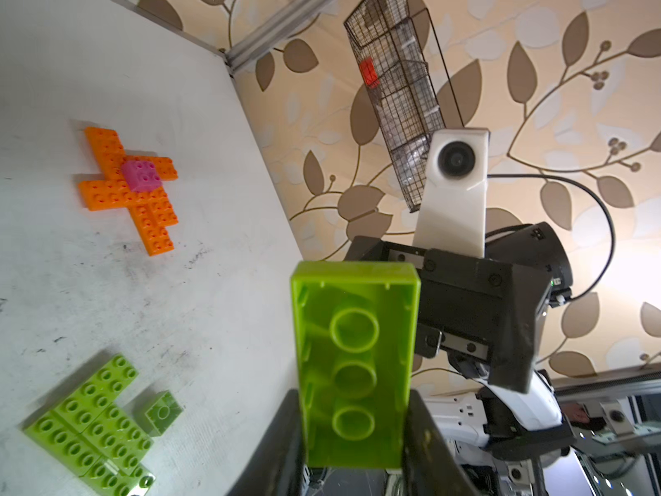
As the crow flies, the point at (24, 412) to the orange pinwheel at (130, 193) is 23.0 cm.
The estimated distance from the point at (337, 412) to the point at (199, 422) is 39.2 cm.
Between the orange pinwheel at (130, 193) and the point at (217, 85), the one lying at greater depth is the point at (217, 85).
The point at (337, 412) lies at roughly 7.7 cm from the camera.
